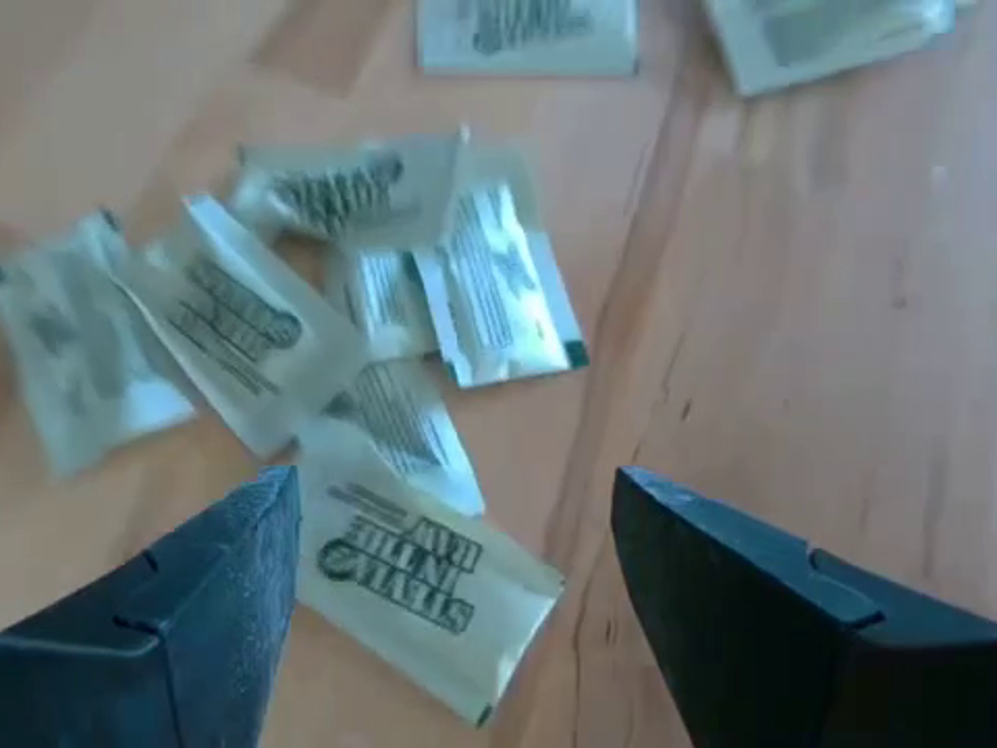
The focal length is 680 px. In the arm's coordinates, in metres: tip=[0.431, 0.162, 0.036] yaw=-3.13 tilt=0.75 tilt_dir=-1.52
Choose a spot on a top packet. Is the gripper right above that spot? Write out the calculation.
Top packet: at (790, 40)
Spot straight below the gripper: (454, 534)
Error right in the image ~ 0.097 m
Error up in the image ~ 0.135 m
Image right, in the arm's axes = (cos(yaw), sin(yaw)) = (cos(-3.13), sin(-3.13)) = (-1.000, -0.012)
Image up, in the arm's axes = (-sin(yaw), cos(yaw)) = (0.012, -1.000)
Move = error right * image right + error up * image up = 0.097 * (-1.000, -0.012) + 0.135 * (0.012, -1.000) = (-0.095, -0.136) m
New position = tip + move = (0.431, 0.162) + (-0.095, -0.136) = (0.336, 0.026) m
Length of the move = sqrt((-0.095)**2 + (-0.136)**2) = 0.166 m
Lined up (within 0.02 m)? 0.166 >= 0.02, so no
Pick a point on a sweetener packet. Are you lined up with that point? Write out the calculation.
Sweetener packet: at (268, 350)
Spot straight below the gripper: (454, 534)
Error right in the image ~ -0.043 m
Error up in the image ~ 0.041 m
Image right, in the arm's axes = (cos(yaw), sin(yaw)) = (cos(-3.13), sin(-3.13)) = (-1.000, -0.012)
Image up, in the arm's axes = (-sin(yaw), cos(yaw)) = (0.012, -1.000)
Move = error right * image right + error up * image up = -0.043 * (-1.000, -0.012) + 0.041 * (0.012, -1.000) = (0.043, -0.040) m
New position = tip + move = (0.431, 0.162) + (0.043, -0.040) = (0.474, 0.122) m
Length of the move = sqrt(0.043**2 + (-0.040)**2) = 0.059 m
Lined up (within 0.02 m)? 0.059 >= 0.02, so no
